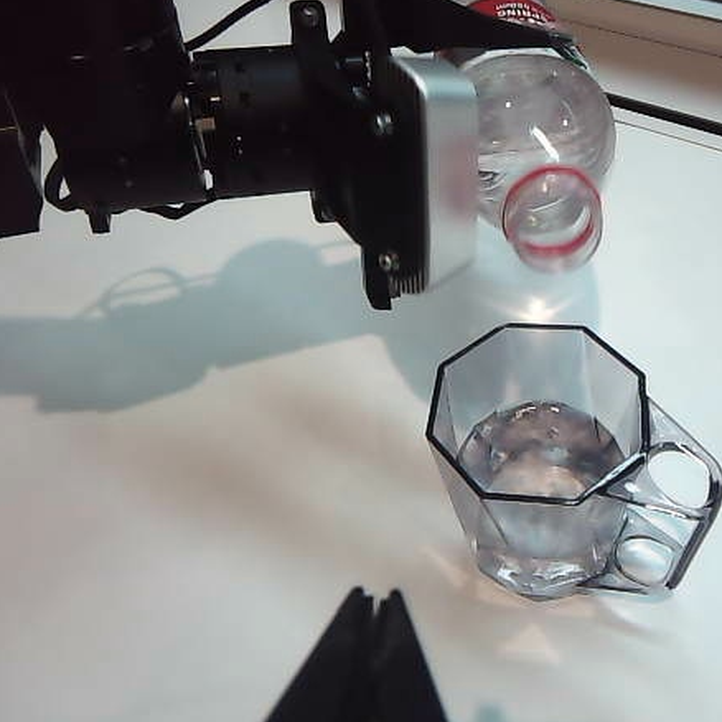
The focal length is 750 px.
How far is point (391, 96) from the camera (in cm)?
23.0
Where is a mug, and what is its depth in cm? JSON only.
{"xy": [589, 513], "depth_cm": 25.5}
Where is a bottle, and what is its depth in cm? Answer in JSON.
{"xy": [548, 131], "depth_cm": 25.5}
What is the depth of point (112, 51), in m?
0.257
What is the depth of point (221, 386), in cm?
42.2
